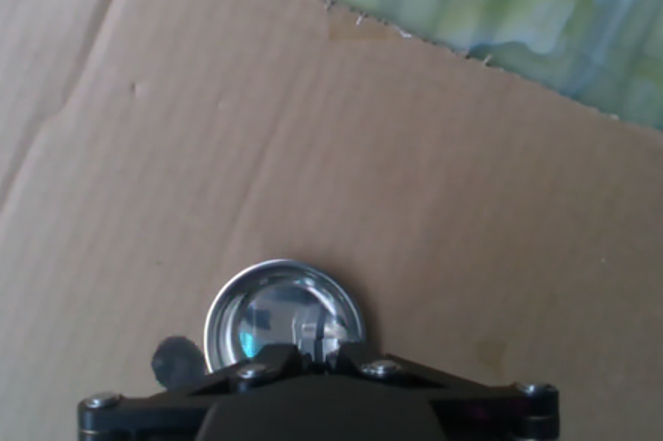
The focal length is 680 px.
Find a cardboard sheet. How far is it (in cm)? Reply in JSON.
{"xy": [296, 126], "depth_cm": 26.4}
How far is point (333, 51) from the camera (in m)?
0.264
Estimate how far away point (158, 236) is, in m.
0.266
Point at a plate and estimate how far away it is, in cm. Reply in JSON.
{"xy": [284, 326], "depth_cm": 25.4}
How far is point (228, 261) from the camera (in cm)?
26.6
